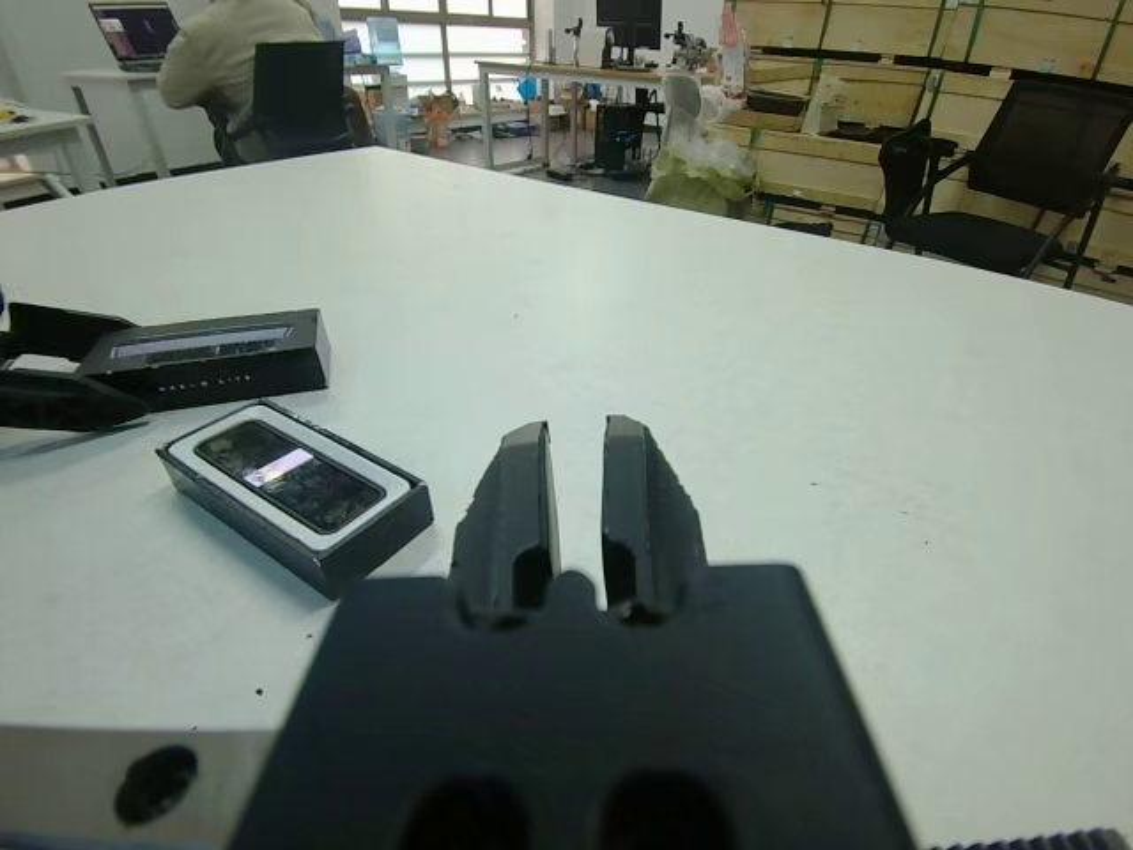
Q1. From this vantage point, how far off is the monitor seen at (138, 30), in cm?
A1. 206.9cm

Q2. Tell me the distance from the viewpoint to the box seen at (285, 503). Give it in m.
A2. 0.193m

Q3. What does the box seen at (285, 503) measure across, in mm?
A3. 52mm

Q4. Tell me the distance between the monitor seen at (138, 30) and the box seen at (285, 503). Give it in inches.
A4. 122.6in

